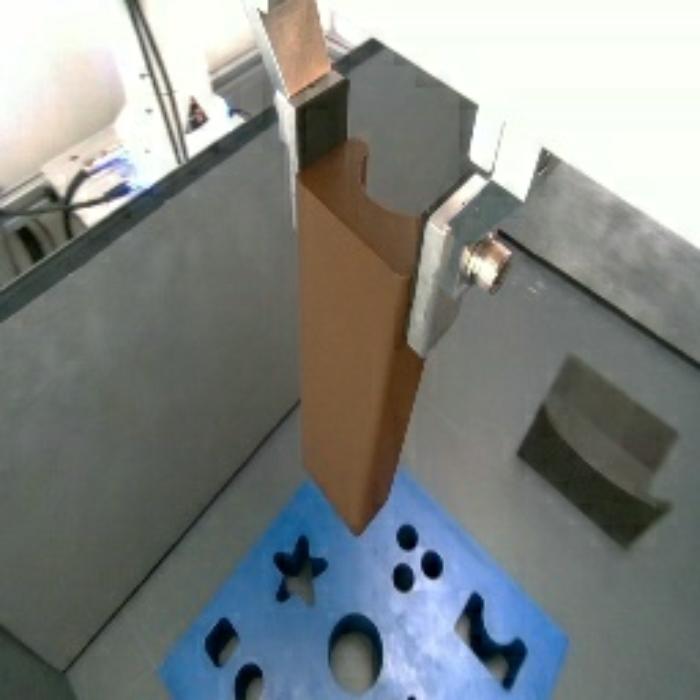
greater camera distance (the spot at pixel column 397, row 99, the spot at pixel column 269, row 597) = The spot at pixel column 397, row 99.
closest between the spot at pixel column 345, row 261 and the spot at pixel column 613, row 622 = The spot at pixel column 345, row 261.
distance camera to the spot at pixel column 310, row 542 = 371 mm.
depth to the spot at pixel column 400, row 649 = 333 mm.
